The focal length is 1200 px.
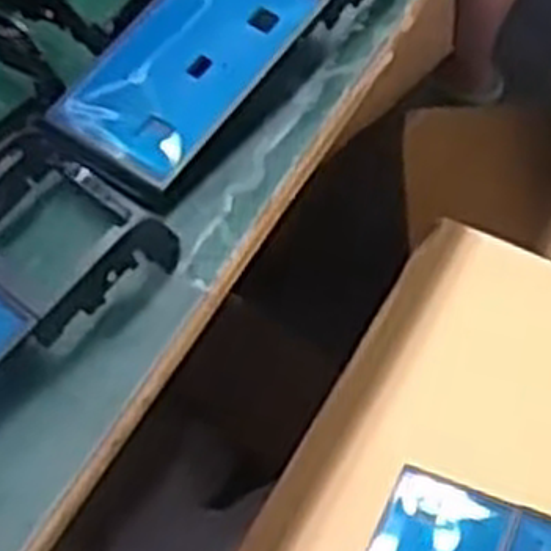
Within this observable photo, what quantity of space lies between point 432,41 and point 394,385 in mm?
525

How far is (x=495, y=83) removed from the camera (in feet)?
4.965

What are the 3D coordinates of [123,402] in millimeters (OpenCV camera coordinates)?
(-65, 54, 533)

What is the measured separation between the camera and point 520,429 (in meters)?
0.766

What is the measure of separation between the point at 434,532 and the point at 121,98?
328 mm

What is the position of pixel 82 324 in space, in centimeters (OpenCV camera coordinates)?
(-8.3, 2.1, 53.4)

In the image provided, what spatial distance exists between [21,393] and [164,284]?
78 millimetres

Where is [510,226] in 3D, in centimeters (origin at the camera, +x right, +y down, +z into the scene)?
(22.9, -4.7, 115.1)

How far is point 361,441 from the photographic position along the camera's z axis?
0.777 meters

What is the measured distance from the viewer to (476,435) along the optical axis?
766 millimetres

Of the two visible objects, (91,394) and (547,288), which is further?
(547,288)

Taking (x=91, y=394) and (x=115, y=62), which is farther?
(x=115, y=62)

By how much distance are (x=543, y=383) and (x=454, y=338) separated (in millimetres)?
67

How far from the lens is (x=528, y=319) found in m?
0.805

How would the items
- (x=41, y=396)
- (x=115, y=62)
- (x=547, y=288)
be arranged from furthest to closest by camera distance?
(x=547, y=288), (x=115, y=62), (x=41, y=396)

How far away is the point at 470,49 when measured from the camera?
143.6 cm

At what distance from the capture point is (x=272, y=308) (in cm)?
124.1

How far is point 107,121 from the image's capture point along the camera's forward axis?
0.590m

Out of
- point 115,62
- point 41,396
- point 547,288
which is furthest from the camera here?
point 547,288

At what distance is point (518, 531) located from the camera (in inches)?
28.86

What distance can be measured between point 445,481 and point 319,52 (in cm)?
29.2

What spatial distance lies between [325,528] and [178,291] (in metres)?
0.258
